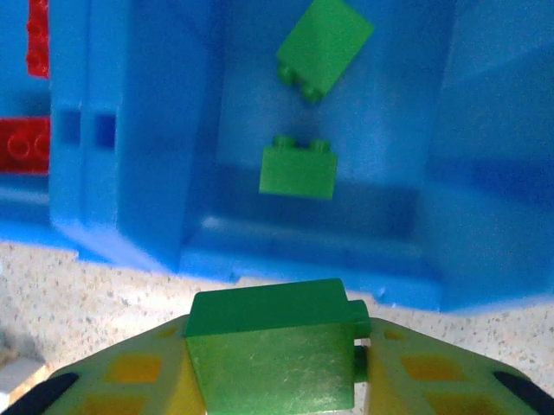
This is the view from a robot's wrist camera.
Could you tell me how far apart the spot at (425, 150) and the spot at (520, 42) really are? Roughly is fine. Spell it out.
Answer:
Eight centimetres
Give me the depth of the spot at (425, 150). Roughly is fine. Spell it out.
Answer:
Twenty centimetres
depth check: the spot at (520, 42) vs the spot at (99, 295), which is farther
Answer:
The spot at (99, 295)
